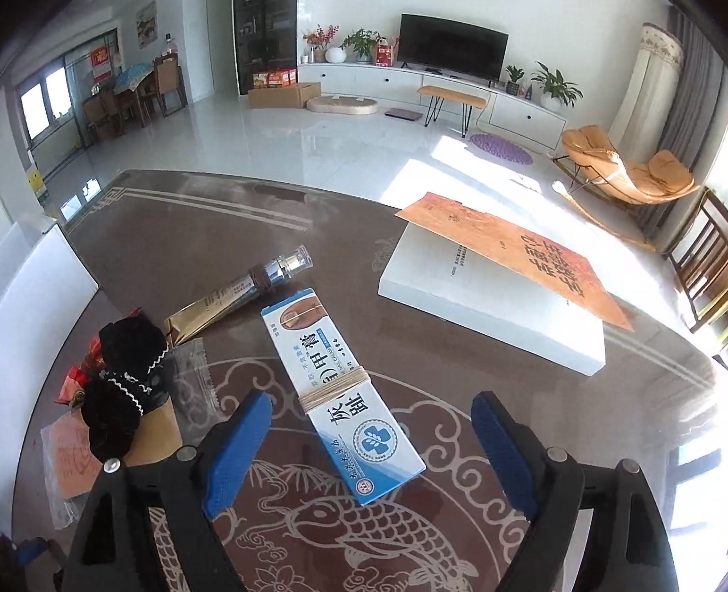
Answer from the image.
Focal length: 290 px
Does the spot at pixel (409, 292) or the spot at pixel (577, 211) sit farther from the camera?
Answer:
the spot at pixel (577, 211)
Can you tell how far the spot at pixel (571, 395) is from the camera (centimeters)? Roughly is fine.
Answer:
about 18 cm
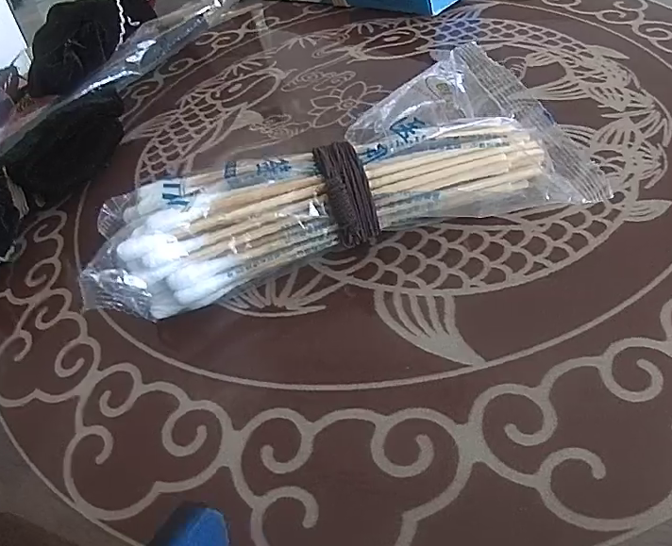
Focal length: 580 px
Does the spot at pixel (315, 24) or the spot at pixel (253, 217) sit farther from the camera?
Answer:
the spot at pixel (315, 24)
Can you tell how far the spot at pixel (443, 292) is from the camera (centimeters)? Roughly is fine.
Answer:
about 15 cm
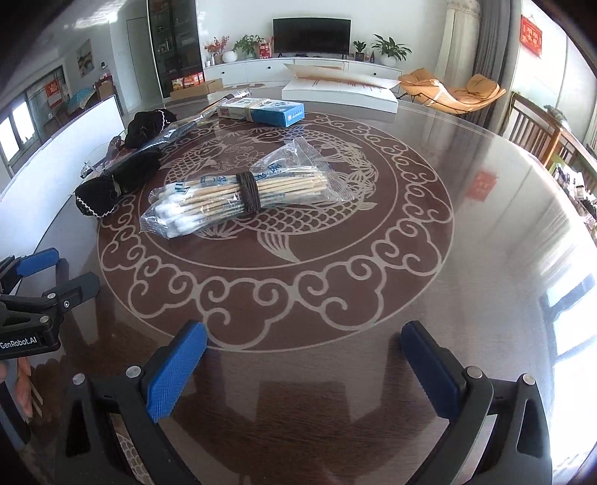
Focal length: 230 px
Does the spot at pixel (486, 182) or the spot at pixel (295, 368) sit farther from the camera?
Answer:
the spot at pixel (486, 182)
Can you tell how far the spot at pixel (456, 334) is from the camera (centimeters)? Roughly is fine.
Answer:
about 11 cm
